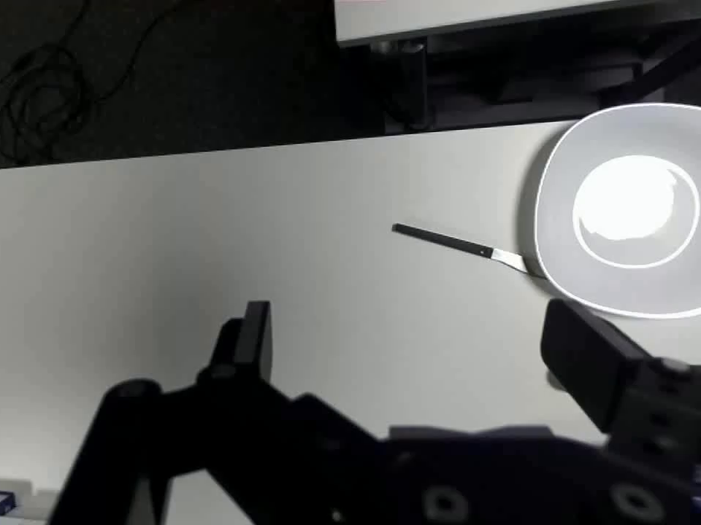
depth of pixel (143, 356)
Tell me briefly.
Roughly 66.9 cm from the viewpoint.

depth of the knife at (460, 245)
Tell me briefly.
Roughly 59.0 cm from the viewpoint.

depth of the desk at (316, 240)
Tell me briefly.
Roughly 62.0 cm from the viewpoint.

depth of pixel (177, 45)
Tell me briefly.
Roughly 137.4 cm from the viewpoint.

depth of pixel (484, 251)
Tell me briefly.
Roughly 58.5 cm from the viewpoint.

depth of pixel (575, 434)
Tell me briefly.
Roughly 58.9 cm from the viewpoint.

